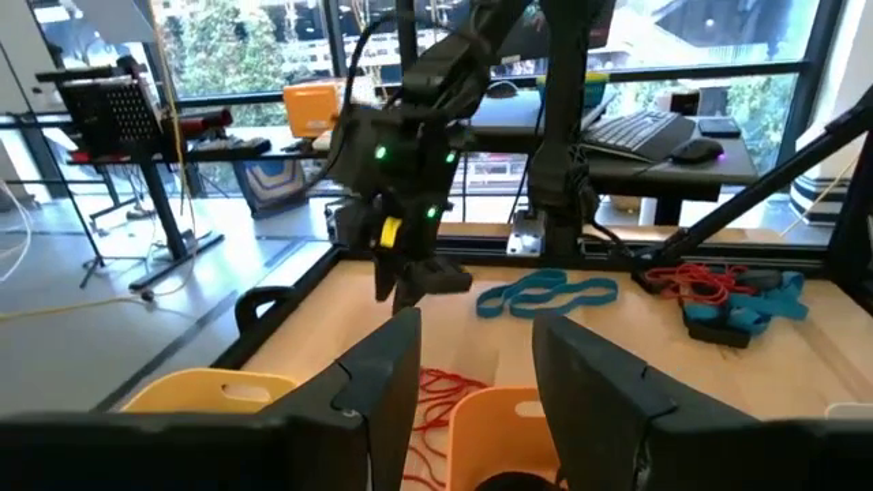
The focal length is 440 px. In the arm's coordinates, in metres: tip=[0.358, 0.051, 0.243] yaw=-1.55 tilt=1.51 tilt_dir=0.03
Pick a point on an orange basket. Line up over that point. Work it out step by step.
Orange basket: pixel (501, 443)
Spot straight below the gripper: below the image
Offset right in the image ≈ 0.021 m
Offset up in the image ≈ 0.165 m
Image right, in the arm's axes = (cos(yaw), sin(yaw)) = (cos(-1.55), sin(-1.55)) = (0.021, -1.000)
Image up, in the arm's axes = (-sin(yaw), cos(yaw)) = (1.000, 0.021)
Move = offset right × image right + offset up × image up = 0.021 × (0.021, -1.000) + 0.165 × (1.000, 0.021) = (0.165, -0.018) m
New position = tip + move = (0.358, 0.051) + (0.165, -0.018) = (0.523, 0.033) m
Length of the move = √(0.165² + (-0.018)²) = 0.166 m
Already lined up (within 0.02 m)? 0.166 ≥ 0.02, so no
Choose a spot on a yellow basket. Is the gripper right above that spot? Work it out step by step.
Yellow basket: pixel (198, 389)
Spot straight below the gripper: below the image
Offset right in the image ≈ -0.234 m
Offset up in the image ≈ 0.205 m
Image right, in the arm's axes = (cos(yaw), sin(yaw)) = (cos(-1.55), sin(-1.55)) = (0.021, -1.000)
Image up, in the arm's axes = (-sin(yaw), cos(yaw)) = (1.000, 0.021)
Move = offset right × image right + offset up × image up = -0.234 × (0.021, -1.000) + 0.205 × (1.000, 0.021) = (0.200, 0.238) m
New position = tip + move = (0.358, 0.051) + (0.200, 0.238) = (0.558, 0.289) m
Length of the move = √(0.200² + 0.238²) = 0.311 m
Lined up (within 0.02 m)? 0.311 ≥ 0.02, so no
